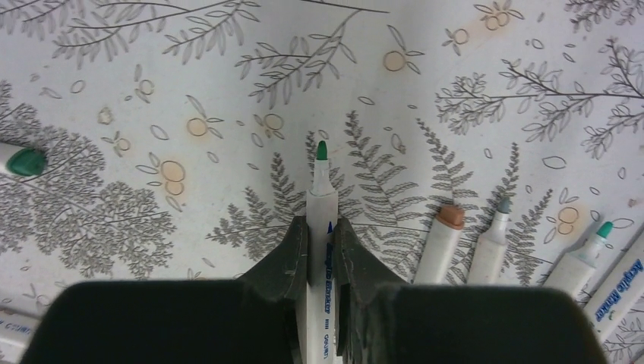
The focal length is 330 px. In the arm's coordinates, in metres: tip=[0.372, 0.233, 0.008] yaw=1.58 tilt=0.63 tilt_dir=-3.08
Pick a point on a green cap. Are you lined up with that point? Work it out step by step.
Green cap: at (27, 162)
Where the gripper would land if lowered vertically: (323, 226)
Offset right in the image ≈ -0.129 m
Offset up in the image ≈ 0.030 m
Image right, in the arm's axes = (cos(yaw), sin(yaw)) = (cos(1.58), sin(1.58)) = (-0.009, 1.000)
Image up, in the arm's axes = (-sin(yaw), cos(yaw)) = (-1.000, -0.009)
Move = offset right · image right + offset up · image up = -0.129 · (-0.009, 1.000) + 0.030 · (-1.000, -0.009) = (-0.029, -0.129) m
Target = tip + move = (0.372, 0.233) + (-0.029, -0.129) = (0.343, 0.104) m
Distance to move = √((-0.029)² + (-0.129)²) = 0.132 m
Lined up (within 0.02 m)? 0.132 ≥ 0.02, so no
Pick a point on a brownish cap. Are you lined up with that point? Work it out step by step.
Brownish cap: at (450, 215)
Where the gripper would land if lowered vertically: (323, 226)
Offset right in the image ≈ 0.056 m
Offset up in the image ≈ 0.005 m
Image right, in the arm's axes = (cos(yaw), sin(yaw)) = (cos(1.58), sin(1.58)) = (-0.009, 1.000)
Image up, in the arm's axes = (-sin(yaw), cos(yaw)) = (-1.000, -0.009)
Move = offset right · image right + offset up · image up = 0.056 · (-0.009, 1.000) + 0.005 · (-1.000, -0.009) = (-0.006, 0.056) m
Target = tip + move = (0.372, 0.233) + (-0.006, 0.056) = (0.366, 0.289) m
Distance to move = √((-0.006)² + 0.056²) = 0.056 m
Lined up (within 0.02 m)? 0.056 ≥ 0.02, so no
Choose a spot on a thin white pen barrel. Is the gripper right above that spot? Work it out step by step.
Thin white pen barrel: at (443, 236)
Where the gripper would land if lowered vertically: (323, 226)
Offset right in the image ≈ 0.053 m
Offset up in the image ≈ -0.003 m
Image right, in the arm's axes = (cos(yaw), sin(yaw)) = (cos(1.58), sin(1.58)) = (-0.009, 1.000)
Image up, in the arm's axes = (-sin(yaw), cos(yaw)) = (-1.000, -0.009)
Move = offset right · image right + offset up · image up = 0.053 · (-0.009, 1.000) + (-0.003) · (-1.000, -0.009) = (0.003, 0.053) m
Target = tip + move = (0.372, 0.233) + (0.003, 0.053) = (0.375, 0.286) m
Distance to move = √(0.003² + 0.053²) = 0.053 m
Lined up (within 0.02 m)? 0.053 ≥ 0.02, so no
